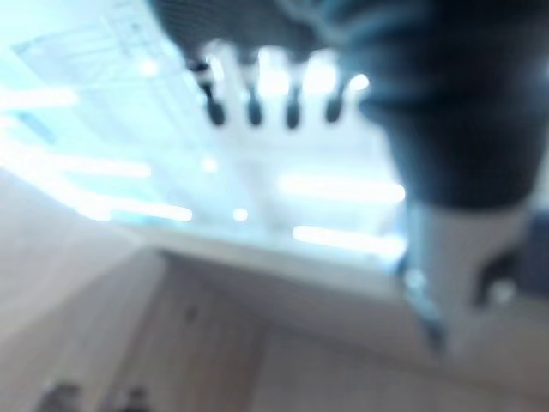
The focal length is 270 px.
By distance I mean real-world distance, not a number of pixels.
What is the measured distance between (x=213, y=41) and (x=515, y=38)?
0.426 feet

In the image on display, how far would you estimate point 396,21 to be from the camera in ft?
0.307

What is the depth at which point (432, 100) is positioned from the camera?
10.6 cm

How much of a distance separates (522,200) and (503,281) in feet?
0.231

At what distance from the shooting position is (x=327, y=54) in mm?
124

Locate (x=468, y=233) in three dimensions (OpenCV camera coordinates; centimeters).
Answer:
(10.1, 0.7, 14.4)

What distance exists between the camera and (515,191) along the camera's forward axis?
4.84 inches

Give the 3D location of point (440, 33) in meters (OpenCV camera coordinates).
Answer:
(0.054, -0.064, 0.091)

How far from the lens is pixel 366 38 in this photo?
10.1cm

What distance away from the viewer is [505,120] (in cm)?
10.3

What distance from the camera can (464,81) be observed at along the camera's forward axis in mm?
98

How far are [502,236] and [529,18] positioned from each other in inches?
3.96

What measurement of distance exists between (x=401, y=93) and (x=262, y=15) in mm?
75

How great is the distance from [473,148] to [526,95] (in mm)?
23

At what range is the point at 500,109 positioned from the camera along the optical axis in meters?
0.101

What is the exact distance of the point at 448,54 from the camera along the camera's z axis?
0.094 m

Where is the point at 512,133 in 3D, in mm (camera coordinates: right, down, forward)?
(92, -35, 107)
